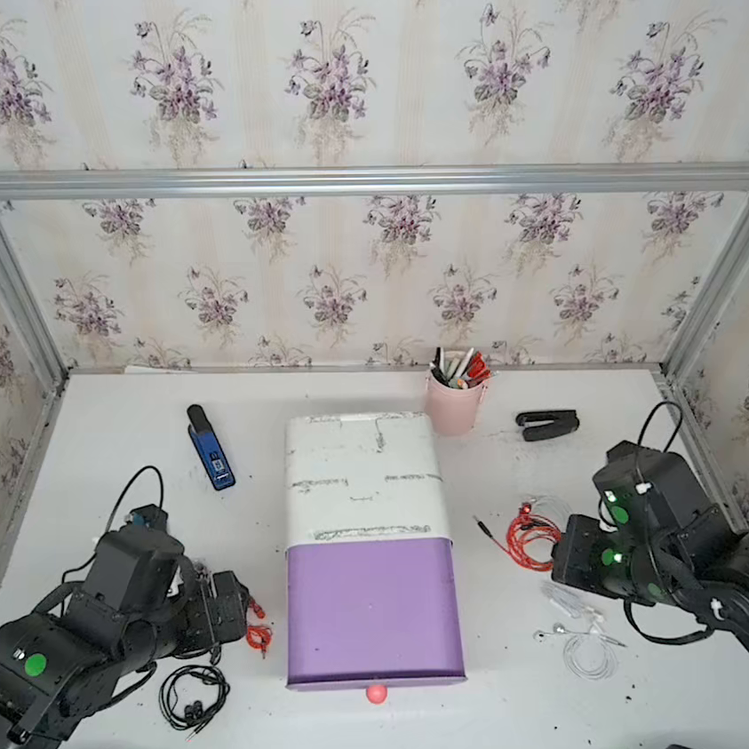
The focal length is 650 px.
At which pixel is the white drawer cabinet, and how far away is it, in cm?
(345, 475), 79.7 cm
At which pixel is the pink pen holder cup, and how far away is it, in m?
(458, 383), 1.043 m
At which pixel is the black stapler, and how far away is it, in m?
(558, 421), 1.130 m
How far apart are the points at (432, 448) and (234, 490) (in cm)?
37.8
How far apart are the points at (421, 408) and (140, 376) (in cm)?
54.0
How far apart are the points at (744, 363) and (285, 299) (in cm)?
78.4
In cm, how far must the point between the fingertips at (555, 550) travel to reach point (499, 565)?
6.2
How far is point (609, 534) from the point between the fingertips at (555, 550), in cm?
11.4
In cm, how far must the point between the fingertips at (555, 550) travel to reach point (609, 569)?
13.0
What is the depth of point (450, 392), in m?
1.055
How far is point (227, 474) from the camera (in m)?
1.055
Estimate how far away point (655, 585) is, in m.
0.517
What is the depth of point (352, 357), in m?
1.249
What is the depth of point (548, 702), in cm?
84.7
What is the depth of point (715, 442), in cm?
117.2
